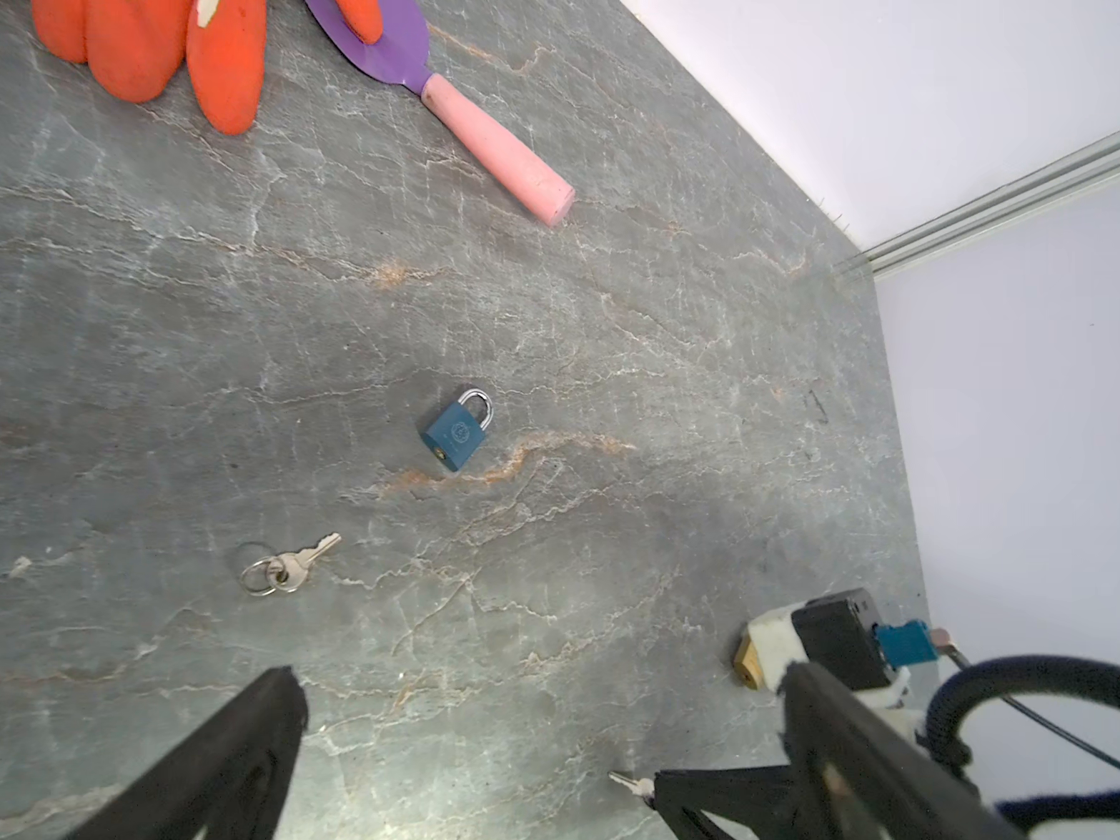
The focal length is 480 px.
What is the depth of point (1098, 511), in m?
0.513
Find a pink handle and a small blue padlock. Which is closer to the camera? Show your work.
Pink handle: pixel (544, 191), depth ≈ 28.1 cm
Small blue padlock: pixel (453, 436), depth ≈ 23.9 cm
Depths: 23.9 < 28.1
Closer: small blue padlock
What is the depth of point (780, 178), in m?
0.586
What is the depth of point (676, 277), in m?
0.406
